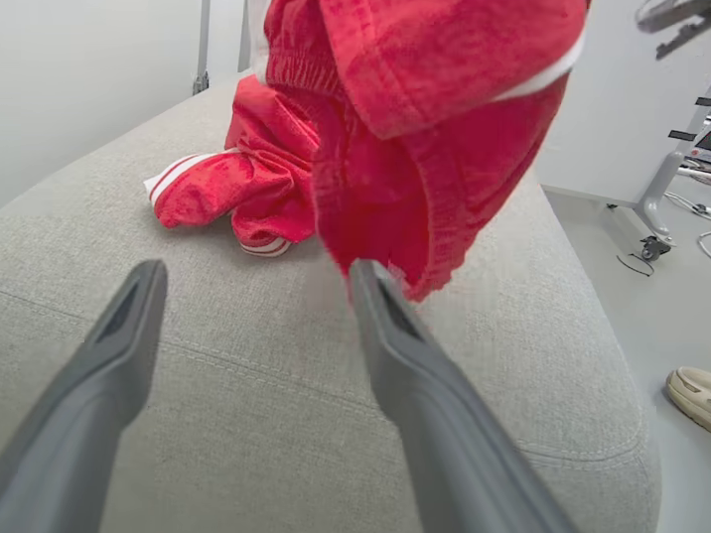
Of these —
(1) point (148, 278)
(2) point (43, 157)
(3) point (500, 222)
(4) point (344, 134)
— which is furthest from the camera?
(2) point (43, 157)

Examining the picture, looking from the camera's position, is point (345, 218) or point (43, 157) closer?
point (345, 218)

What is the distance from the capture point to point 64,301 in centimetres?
30.5

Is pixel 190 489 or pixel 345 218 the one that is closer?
pixel 345 218

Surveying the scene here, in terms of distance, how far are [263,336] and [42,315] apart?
15.2 cm

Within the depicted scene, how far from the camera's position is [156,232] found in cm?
35.4

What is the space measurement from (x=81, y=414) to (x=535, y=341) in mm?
326

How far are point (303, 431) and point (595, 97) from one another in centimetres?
132.8

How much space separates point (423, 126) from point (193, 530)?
31.6 cm

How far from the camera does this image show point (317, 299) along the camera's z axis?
33.3 cm

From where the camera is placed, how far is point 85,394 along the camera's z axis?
6.9cm

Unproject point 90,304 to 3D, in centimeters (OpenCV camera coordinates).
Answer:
(-17.7, 2.6, 30.5)

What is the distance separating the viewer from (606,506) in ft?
0.995

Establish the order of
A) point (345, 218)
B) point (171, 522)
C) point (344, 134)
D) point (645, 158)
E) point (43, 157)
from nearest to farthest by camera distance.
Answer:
point (344, 134) → point (345, 218) → point (171, 522) → point (43, 157) → point (645, 158)

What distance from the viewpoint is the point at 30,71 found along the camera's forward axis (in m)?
0.666

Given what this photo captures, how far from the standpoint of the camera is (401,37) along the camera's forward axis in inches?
6.23

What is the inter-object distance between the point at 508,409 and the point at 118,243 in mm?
285

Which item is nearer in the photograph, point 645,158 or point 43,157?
point 43,157

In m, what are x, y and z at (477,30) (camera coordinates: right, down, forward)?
(0.037, -0.073, 0.153)

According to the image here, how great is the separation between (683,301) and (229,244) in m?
1.332

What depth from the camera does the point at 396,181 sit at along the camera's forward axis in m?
0.210

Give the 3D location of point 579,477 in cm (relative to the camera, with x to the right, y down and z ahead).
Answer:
(12.4, 11.9, 30.1)

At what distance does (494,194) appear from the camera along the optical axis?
19.8 centimetres
